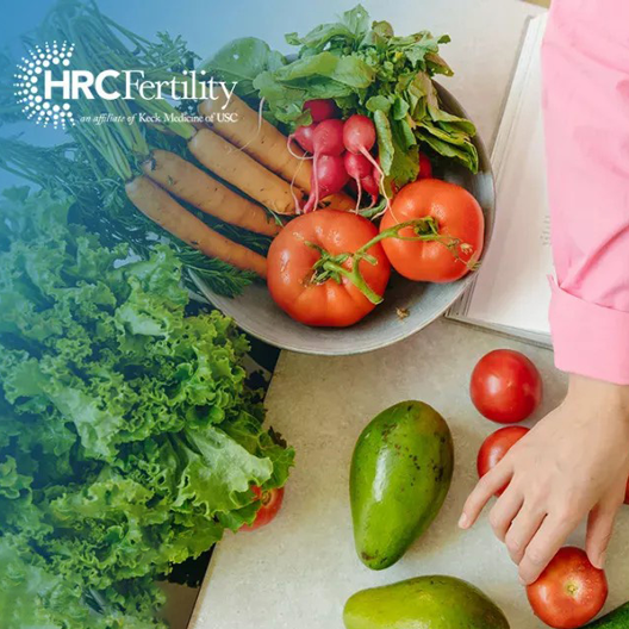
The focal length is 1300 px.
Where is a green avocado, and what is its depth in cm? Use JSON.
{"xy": [398, 480], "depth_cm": 103.7}
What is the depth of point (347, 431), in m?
1.123
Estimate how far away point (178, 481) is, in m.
0.963
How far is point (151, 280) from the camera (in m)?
0.969
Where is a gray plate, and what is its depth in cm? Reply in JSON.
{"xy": [398, 294], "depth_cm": 110.0}
